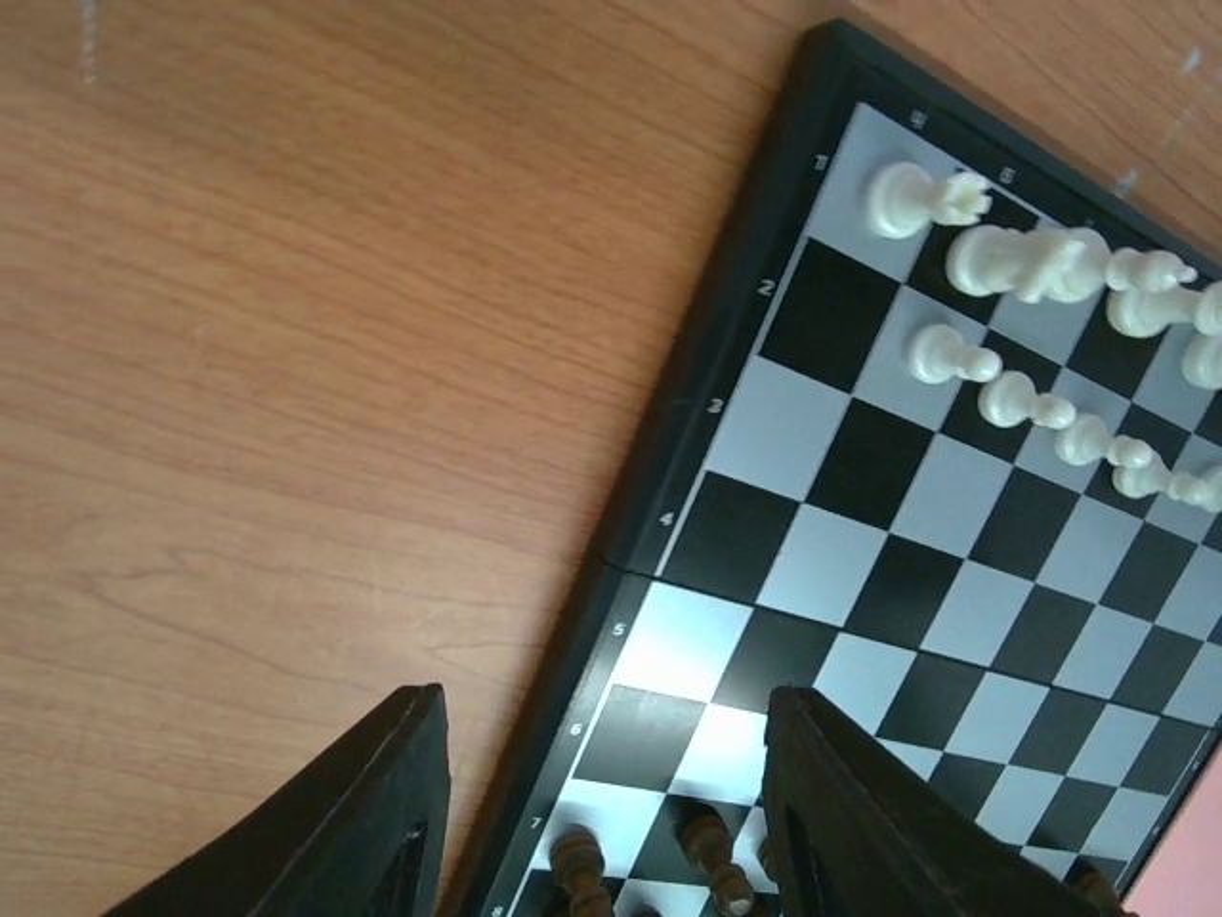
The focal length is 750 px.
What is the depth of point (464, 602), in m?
0.20
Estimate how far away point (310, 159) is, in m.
0.16
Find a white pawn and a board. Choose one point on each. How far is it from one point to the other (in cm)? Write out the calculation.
White pawn: pixel (940, 354), depth ≈ 19.6 cm
Board: pixel (821, 524), depth ≈ 20.8 cm
Difference across the image ≈ 5.3 cm
Depth difference = 20.8 - 19.6 = 1.2 cm
Total distance = √(difference across the image² + depth difference²) = √(5.3² + 1.2²) = 5.4 cm
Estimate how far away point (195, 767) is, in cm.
19.5
